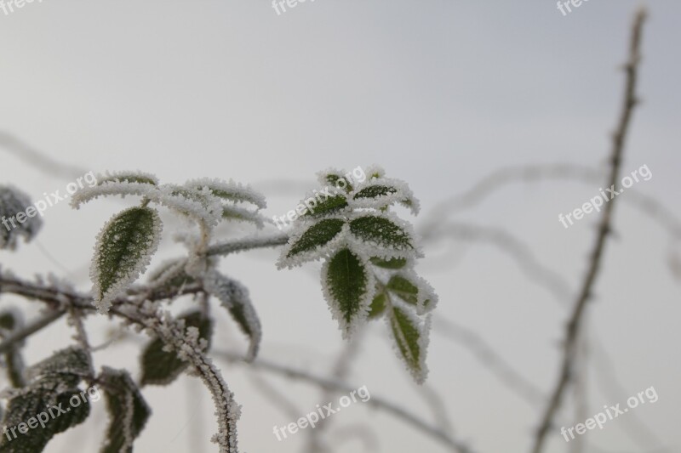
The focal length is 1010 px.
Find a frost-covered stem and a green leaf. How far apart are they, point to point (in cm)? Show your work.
Frost-covered stem: at (199, 366), depth: about 30.8 cm
Green leaf: at (123, 252), depth: about 30.1 cm
Gap across the image: about 4.1 cm
Depth gap = 30.8 - 30.1 = 0.7 cm
Straight-line distance = sqrt(gap across the image^2 + depth gap^2) = sqrt(4.1^2 + 0.7^2) = 4.2 cm
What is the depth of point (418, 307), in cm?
33.2
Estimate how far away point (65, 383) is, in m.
0.348
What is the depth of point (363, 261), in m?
0.311
